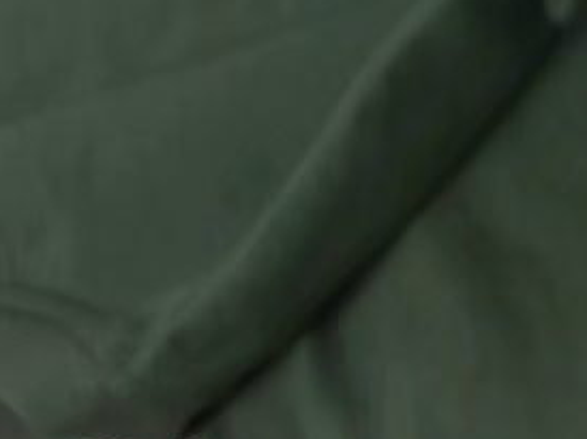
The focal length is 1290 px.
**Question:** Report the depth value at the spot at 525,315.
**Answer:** Roughly 24.3 centimeters.

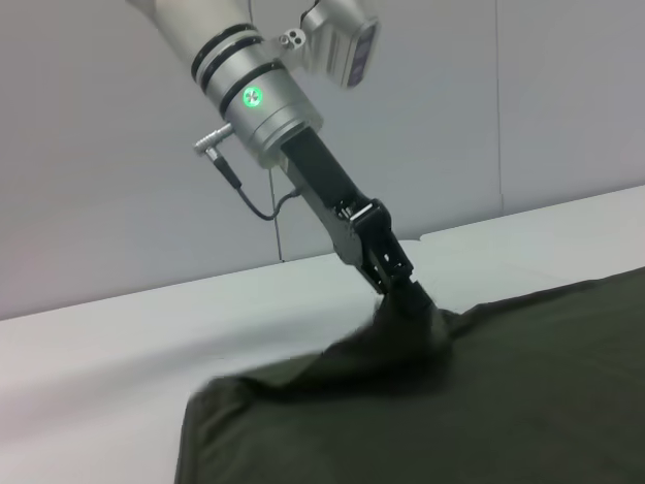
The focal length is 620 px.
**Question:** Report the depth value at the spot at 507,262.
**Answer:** Roughly 76.0 centimeters.

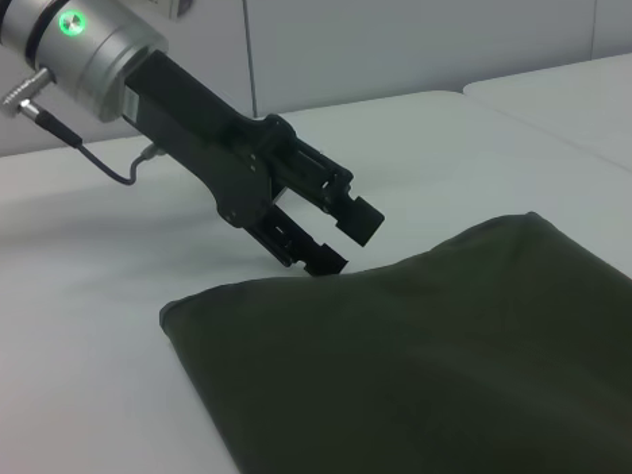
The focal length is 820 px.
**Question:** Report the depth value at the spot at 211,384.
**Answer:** Roughly 39.6 centimeters.

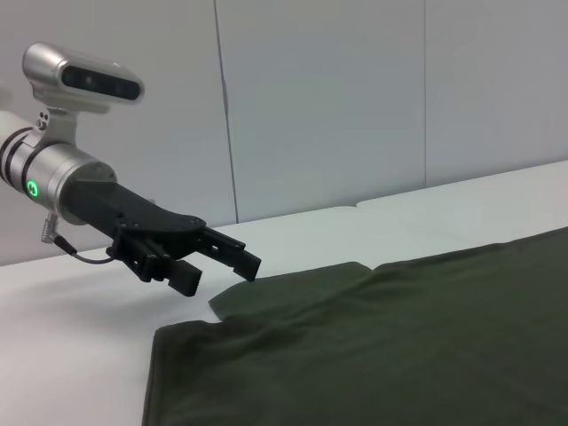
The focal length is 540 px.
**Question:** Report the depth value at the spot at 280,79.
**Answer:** Roughly 86.1 centimeters.

